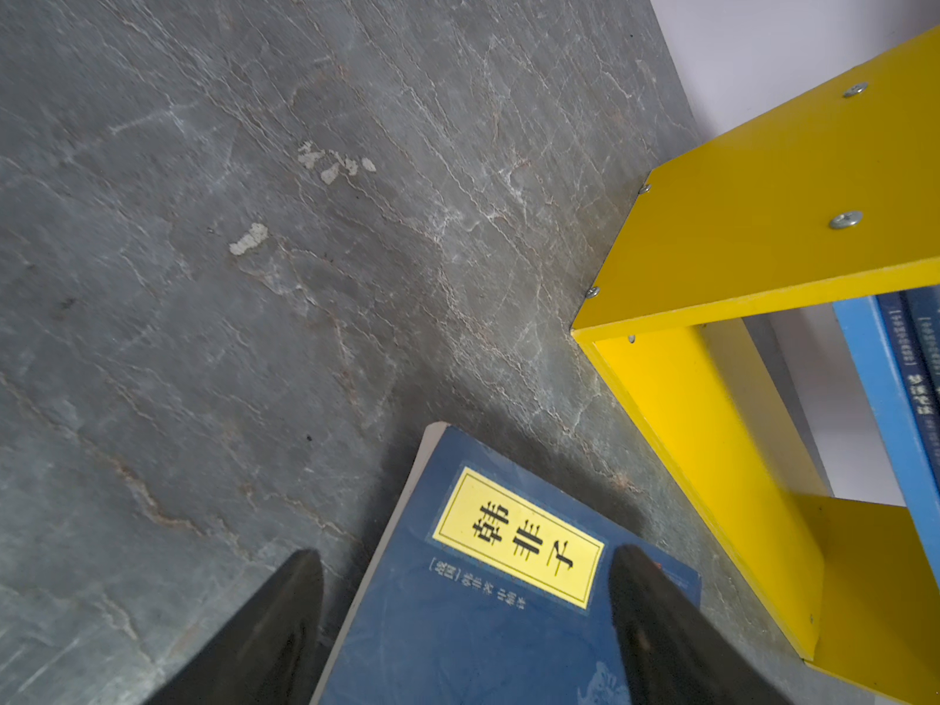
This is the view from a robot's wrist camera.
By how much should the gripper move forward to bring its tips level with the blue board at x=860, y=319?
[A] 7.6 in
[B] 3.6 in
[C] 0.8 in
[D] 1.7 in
B
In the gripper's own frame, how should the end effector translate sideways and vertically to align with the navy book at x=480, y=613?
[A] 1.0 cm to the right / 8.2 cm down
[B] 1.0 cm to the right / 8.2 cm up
A
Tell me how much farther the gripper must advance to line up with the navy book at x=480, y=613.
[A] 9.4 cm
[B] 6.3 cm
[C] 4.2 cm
C
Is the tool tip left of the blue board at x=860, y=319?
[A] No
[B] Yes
B
